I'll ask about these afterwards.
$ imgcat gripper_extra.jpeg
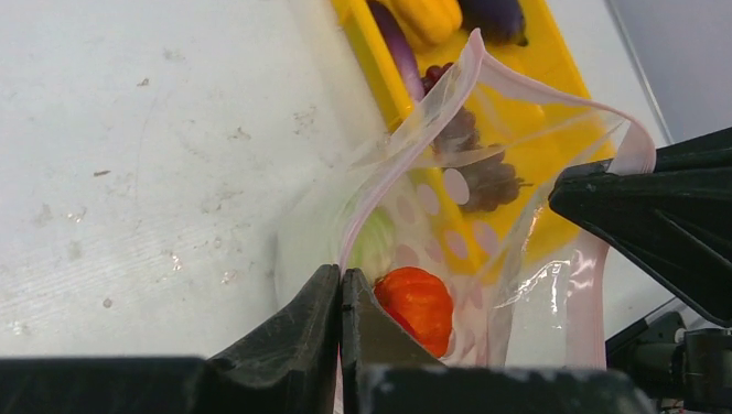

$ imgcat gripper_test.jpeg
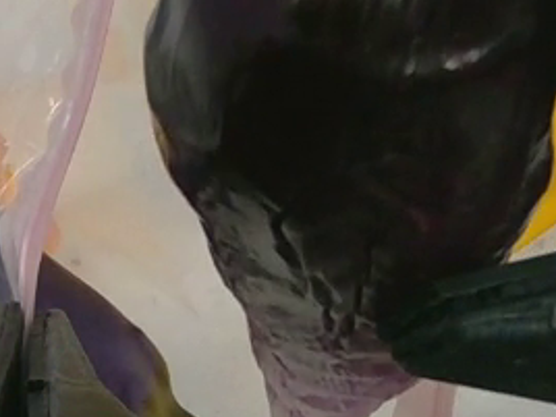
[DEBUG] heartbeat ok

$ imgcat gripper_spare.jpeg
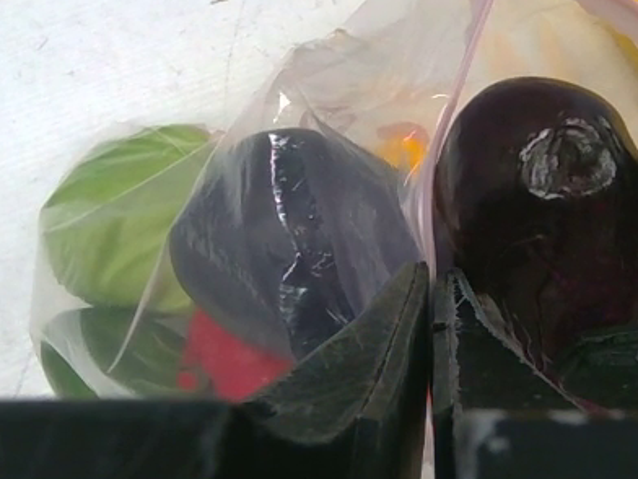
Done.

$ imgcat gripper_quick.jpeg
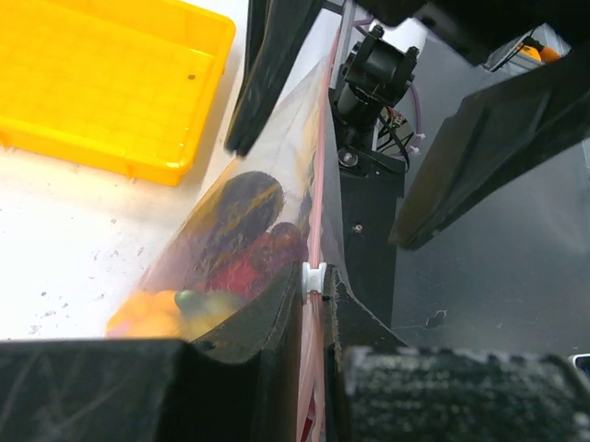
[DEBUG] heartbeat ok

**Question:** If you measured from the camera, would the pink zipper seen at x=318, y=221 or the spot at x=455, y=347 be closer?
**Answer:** The pink zipper seen at x=318, y=221

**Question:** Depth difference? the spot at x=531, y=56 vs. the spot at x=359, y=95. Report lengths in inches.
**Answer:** 11.5 inches

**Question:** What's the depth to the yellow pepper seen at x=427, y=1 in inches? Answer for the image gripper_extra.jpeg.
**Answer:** 19.4 inches

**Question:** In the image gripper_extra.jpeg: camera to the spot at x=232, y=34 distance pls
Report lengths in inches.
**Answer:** 18.7 inches

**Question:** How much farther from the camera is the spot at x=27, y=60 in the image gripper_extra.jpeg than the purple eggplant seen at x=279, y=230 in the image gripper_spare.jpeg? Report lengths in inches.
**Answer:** 7.3 inches

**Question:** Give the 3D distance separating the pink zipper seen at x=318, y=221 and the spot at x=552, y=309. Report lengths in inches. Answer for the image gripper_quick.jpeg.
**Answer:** 21.7 inches

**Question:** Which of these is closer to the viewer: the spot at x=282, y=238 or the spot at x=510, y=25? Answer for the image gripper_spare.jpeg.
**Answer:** The spot at x=282, y=238

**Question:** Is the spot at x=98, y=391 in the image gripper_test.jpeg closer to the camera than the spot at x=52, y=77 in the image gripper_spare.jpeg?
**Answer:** Yes

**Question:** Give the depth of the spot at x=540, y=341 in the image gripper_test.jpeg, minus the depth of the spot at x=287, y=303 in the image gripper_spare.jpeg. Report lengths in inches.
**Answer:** -4.1 inches

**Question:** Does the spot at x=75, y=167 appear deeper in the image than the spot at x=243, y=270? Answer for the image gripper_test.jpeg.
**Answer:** Yes

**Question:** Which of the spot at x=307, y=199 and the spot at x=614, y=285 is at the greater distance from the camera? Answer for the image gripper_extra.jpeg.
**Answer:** The spot at x=614, y=285

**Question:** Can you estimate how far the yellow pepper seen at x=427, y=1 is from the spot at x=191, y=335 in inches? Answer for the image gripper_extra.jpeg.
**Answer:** 15.5 inches

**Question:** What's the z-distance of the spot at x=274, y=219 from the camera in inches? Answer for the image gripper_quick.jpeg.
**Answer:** 6.9 inches

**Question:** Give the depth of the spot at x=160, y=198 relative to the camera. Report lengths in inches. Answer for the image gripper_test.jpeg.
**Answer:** 17.2 inches

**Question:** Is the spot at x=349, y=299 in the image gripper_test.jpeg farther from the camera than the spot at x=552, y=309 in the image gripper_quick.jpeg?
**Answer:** No

